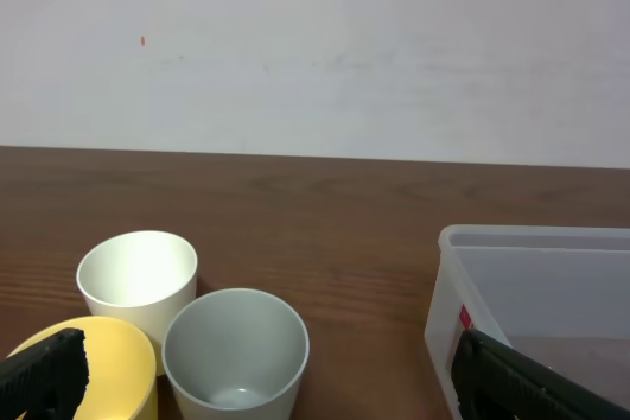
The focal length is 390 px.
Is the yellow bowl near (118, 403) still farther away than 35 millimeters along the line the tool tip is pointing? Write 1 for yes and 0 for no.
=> 1
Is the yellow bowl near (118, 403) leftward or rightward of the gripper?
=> left
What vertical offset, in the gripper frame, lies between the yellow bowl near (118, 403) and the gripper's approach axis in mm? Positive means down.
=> +133
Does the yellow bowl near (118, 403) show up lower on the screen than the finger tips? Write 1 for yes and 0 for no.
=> 1
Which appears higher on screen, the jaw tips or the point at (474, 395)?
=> the jaw tips
